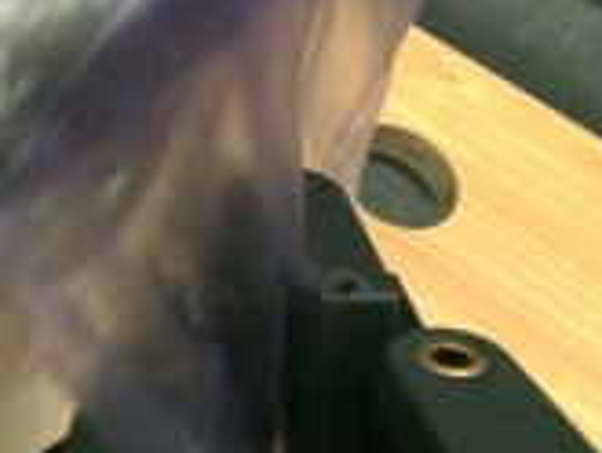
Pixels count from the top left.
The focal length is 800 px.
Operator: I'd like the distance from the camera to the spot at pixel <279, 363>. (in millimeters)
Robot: 81 mm.
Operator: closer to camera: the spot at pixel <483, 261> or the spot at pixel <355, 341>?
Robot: The spot at pixel <355, 341>.
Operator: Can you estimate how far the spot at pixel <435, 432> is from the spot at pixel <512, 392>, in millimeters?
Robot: 9 mm.
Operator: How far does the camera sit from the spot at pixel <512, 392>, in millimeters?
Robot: 69 mm.
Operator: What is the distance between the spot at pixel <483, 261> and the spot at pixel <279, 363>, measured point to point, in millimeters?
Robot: 237 mm.
